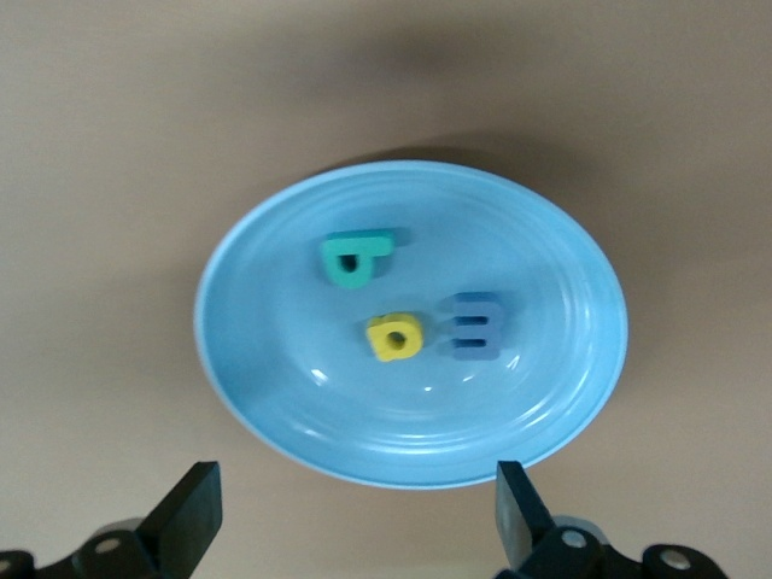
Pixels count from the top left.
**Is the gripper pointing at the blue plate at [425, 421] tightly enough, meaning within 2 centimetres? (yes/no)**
no

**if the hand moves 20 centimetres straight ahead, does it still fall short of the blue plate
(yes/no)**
no

